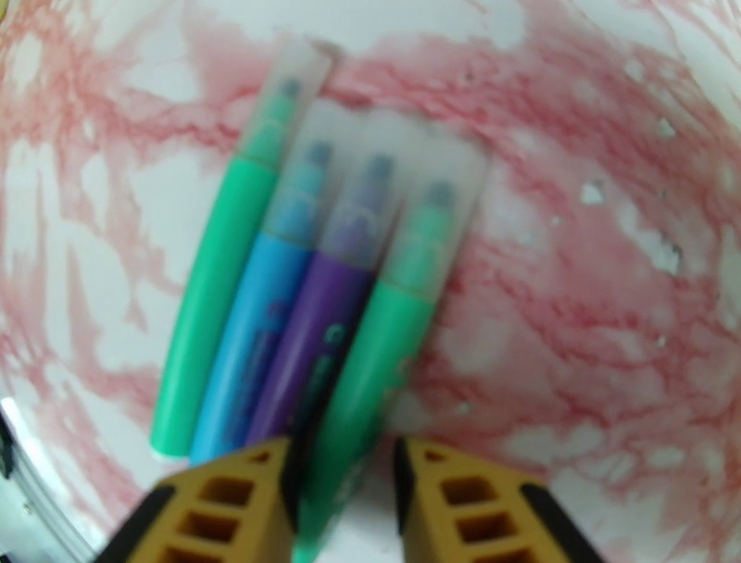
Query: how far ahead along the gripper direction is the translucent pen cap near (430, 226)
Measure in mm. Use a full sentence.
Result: Projected onto the approach axis, the distance from the fingertips to the translucent pen cap near (430, 226) comes to 24 millimetres.
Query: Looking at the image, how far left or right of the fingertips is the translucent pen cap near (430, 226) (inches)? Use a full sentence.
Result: The lateral move that lines the hand up with the translucent pen cap near (430, 226) is 0.6 inches right.
